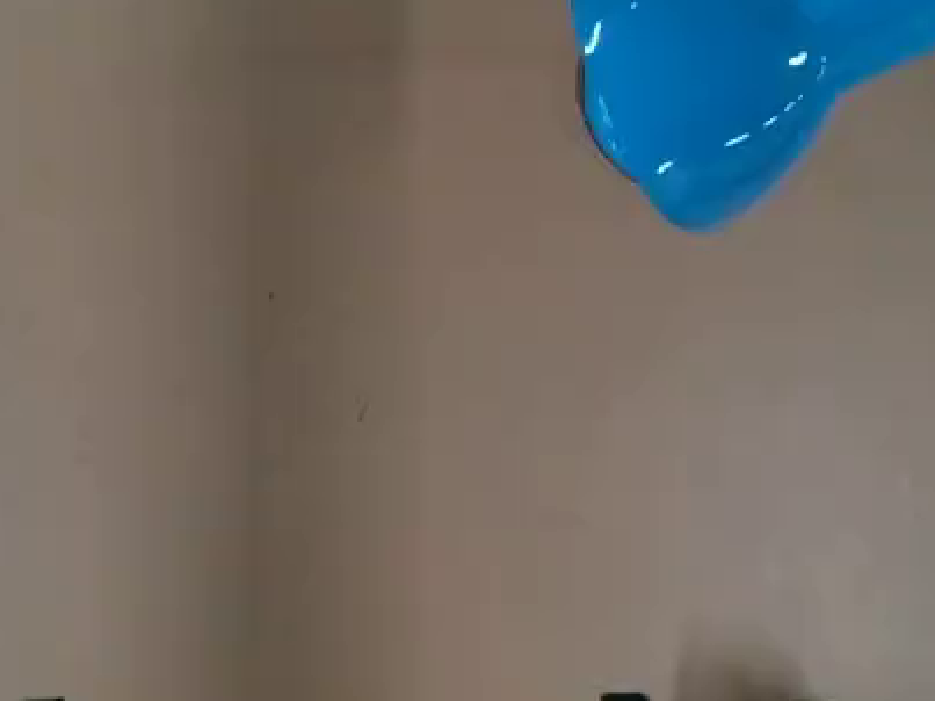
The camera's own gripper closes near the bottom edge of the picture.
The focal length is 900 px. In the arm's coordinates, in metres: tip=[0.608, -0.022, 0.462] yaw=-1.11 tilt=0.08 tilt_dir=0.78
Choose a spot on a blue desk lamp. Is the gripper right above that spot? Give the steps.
Blue desk lamp: pixel (722, 38)
Where the gripper would land: (400, 439)
Offset right in the picture ≈ 0.113 m
Offset up in the picture ≈ 0.160 m
Picture right, in the arm's axes = (cos(yaw), sin(yaw)) = (cos(-1.11), sin(-1.11)) = (0.445, -0.896)
Picture up, in the arm's axes = (-sin(yaw), cos(yaw)) = (0.896, 0.445)
Move = offset right * picture right + offset up * picture up = 0.113 * (0.445, -0.896) + 0.160 * (0.896, 0.445) = (0.194, -0.030) m
New position = tip + move = (0.608, -0.022) + (0.194, -0.030) = (0.802, -0.052) m
Distance to move = sqrt(0.194^2 + (-0.030)^2) = 0.196 m
Lined up (within 0.02 m)? 0.196 >= 0.02, so no
